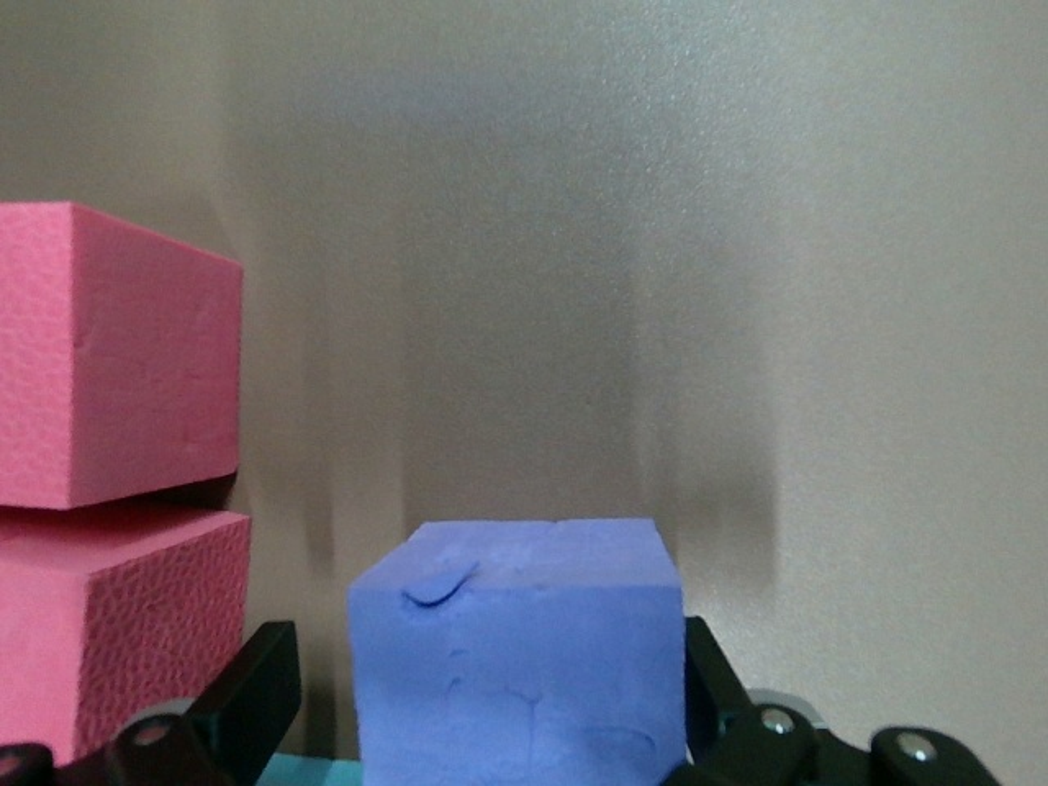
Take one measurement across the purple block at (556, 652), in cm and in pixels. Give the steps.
True size ~ 5.5 cm
Opposite edges: (354, 652), (683, 652)
Size in pixels = 683 - 354 = 329 px
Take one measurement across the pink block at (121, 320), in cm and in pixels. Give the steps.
True size ~ 5.9 cm
Opposite edges: (121, 221), (121, 496)
Size in pixels = 496 - 221 = 275 px
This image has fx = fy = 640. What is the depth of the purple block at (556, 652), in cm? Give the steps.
Distance = focal length * true size / size in pixels = 640 * 5.5 / 329 = 10.7 cm
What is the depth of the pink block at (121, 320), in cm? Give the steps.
Distance = focal length * true size / size in pixels = 640 * 5.9 / 275 = 13.7 cm
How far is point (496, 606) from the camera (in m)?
0.105
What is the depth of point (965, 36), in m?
0.158
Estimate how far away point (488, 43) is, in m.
0.173
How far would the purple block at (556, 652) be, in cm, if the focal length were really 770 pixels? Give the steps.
Distance = focal length * true size / size in pixels = 770 * 5.5 / 329 = 12.9 cm
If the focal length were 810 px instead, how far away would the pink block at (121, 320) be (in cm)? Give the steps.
Distance = focal length * true size / size in pixels = 810 * 5.9 / 275 = 17.4 cm
